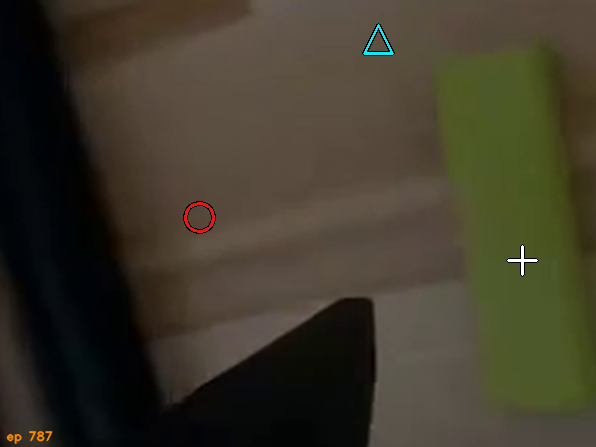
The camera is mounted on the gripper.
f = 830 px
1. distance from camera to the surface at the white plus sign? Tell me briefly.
Roughly 16.9 centimetres.
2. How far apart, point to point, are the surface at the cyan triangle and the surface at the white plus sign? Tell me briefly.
About 5.8 centimetres.
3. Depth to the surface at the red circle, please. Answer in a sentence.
It's roughly 21.2 centimetres from the lens.
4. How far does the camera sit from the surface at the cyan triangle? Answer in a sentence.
Its depth is about 18.4 centimetres.
